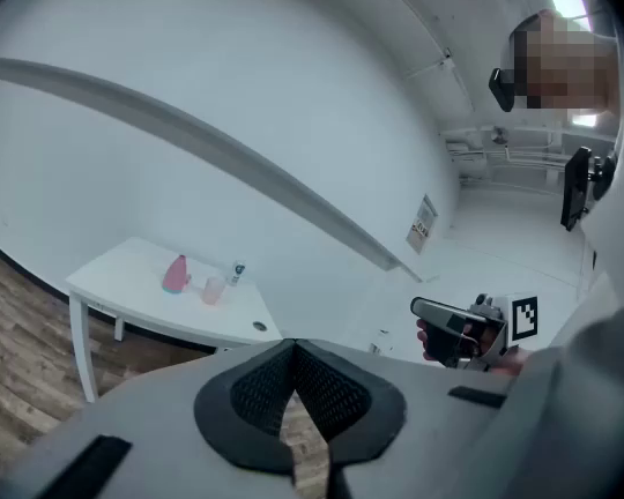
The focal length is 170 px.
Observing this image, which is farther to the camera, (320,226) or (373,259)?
(373,259)

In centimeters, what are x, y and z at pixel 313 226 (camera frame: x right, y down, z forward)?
(1.4, -16.9, 129.6)

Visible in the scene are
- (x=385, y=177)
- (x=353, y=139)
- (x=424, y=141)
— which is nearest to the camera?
(x=353, y=139)

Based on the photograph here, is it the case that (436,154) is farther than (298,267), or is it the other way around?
(436,154)

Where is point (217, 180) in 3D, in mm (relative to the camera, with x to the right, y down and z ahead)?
(-551, -417, 910)

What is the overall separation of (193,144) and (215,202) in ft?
1.23

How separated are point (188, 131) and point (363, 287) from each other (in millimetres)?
1900

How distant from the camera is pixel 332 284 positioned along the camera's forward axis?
1.52 m

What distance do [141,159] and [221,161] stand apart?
18.90 inches

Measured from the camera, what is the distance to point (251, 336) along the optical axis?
1.918 ft

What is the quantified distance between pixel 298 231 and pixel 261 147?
61.1 cm

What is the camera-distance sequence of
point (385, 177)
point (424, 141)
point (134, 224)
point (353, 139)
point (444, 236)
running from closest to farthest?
point (134, 224) → point (353, 139) → point (385, 177) → point (424, 141) → point (444, 236)

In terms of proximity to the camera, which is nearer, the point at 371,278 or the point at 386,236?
the point at 386,236

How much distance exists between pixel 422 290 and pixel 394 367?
245.8 centimetres

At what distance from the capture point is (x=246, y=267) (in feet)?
3.67

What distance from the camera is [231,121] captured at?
2.418ft

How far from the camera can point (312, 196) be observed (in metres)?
1.20

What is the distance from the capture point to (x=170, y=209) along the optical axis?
812mm

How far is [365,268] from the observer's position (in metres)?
1.68

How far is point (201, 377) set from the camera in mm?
61

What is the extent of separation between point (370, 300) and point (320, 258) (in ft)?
2.91

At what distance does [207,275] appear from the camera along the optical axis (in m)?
0.84

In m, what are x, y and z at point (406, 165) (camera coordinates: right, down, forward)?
(0.864, -0.759, 1.430)
